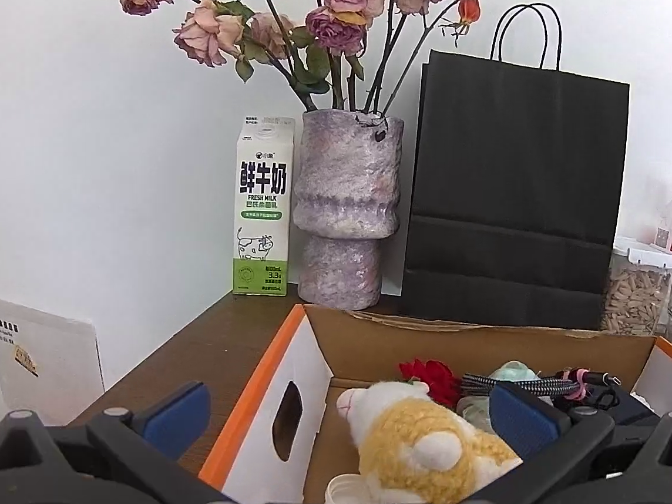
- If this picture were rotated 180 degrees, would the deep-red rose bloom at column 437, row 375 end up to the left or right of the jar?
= right
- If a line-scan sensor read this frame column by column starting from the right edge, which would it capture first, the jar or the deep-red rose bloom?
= the jar
